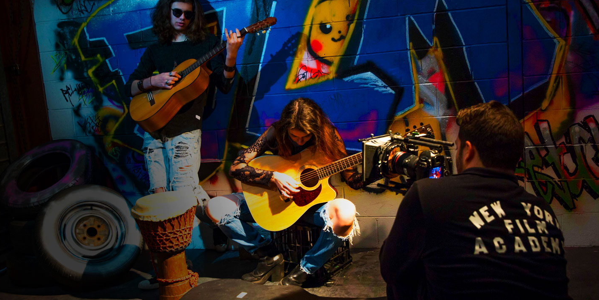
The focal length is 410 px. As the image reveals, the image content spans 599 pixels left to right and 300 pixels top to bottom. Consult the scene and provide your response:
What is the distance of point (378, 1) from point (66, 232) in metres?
3.07

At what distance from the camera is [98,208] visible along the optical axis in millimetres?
3321

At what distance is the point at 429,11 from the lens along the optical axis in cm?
330

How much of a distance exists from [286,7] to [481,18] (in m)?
1.57

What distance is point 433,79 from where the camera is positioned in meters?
3.37

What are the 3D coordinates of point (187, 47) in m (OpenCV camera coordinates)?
(-0.97, -0.88, 3.55)

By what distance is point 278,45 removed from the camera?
354 cm

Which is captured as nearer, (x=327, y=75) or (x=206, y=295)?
(x=206, y=295)

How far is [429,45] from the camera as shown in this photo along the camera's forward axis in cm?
333

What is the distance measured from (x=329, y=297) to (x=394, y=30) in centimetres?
213

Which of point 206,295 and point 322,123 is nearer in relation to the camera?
point 206,295

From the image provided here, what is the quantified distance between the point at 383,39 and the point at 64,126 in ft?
10.1

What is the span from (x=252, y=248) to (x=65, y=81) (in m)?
2.47

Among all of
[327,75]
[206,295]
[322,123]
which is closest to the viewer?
[206,295]

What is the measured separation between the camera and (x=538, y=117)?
10.8 ft

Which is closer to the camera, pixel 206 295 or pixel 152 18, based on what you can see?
pixel 206 295

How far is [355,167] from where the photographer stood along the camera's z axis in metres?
2.95

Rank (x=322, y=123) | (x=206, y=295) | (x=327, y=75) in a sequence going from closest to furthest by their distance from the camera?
1. (x=206, y=295)
2. (x=322, y=123)
3. (x=327, y=75)

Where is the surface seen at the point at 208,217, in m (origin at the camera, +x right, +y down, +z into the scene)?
(-0.69, 0.51, 3.12)

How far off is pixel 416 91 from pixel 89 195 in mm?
2782

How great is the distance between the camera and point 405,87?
11.2 ft

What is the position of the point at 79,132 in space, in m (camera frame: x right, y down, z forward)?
(-2.10, -0.17, 3.94)

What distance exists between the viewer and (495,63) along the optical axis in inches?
129
